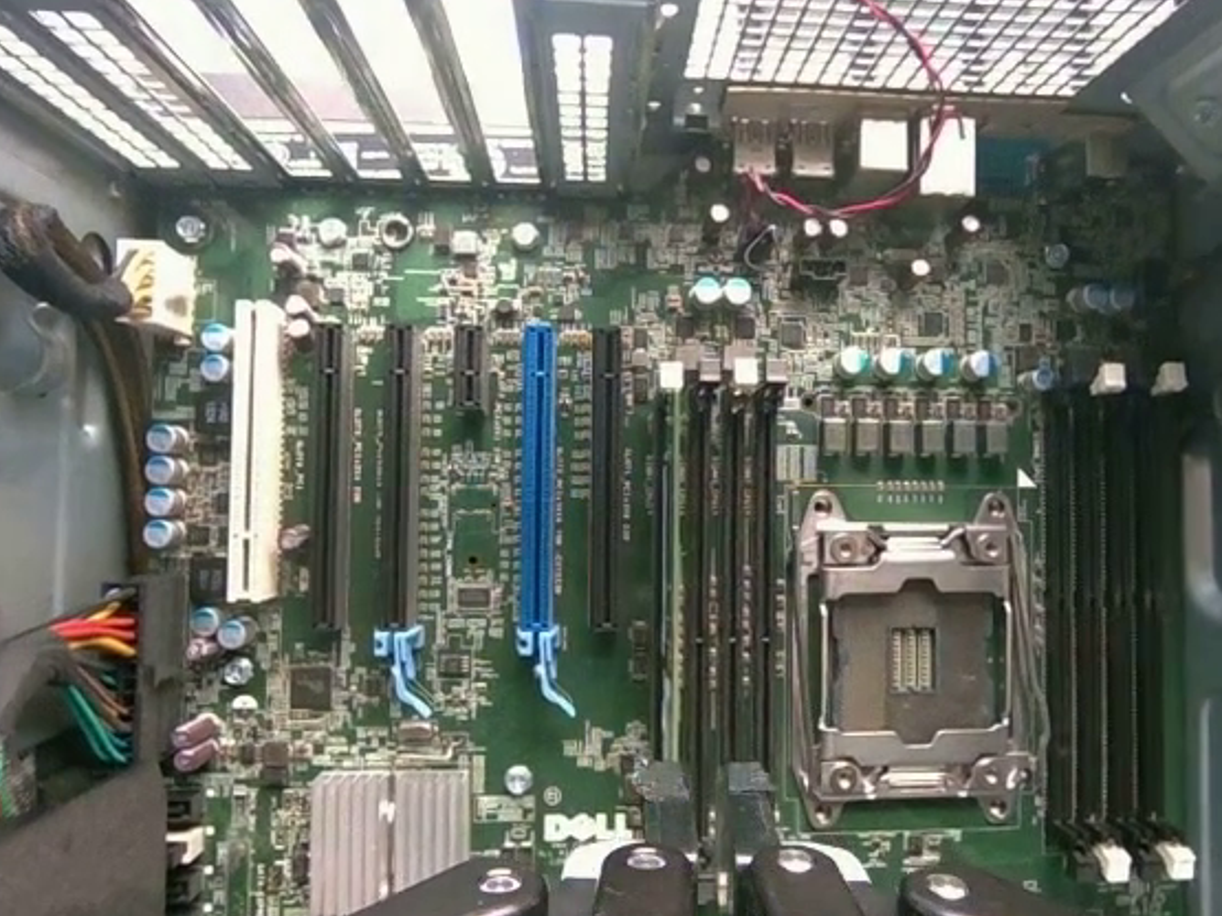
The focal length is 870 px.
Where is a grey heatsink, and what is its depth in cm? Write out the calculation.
Position in the image: (386, 826)
Edge pixels: (311, 847), (467, 847)
Span in the image = 467 − 311 = 156 px
Physical span ≈ 4.5 cm
Distance = focal length × physical span ÷ span in the image = 870 × 4.5 ÷ 156 = 25.1 cm
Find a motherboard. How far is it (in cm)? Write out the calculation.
Position in the image: (558, 496)
Edge pixels: (192, 585), (1074, 554)
Span in the image = √((1074 − 192)² + (585 − 554)²) = 883 px
Physical span ≈ 27.3 cm
Distance = focal length × physical span ÷ span in the image = 870 × 27.3 ÷ 883 = 26.9 cm
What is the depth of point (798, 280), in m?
0.277
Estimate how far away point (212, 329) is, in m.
0.256
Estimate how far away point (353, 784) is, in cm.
25.4
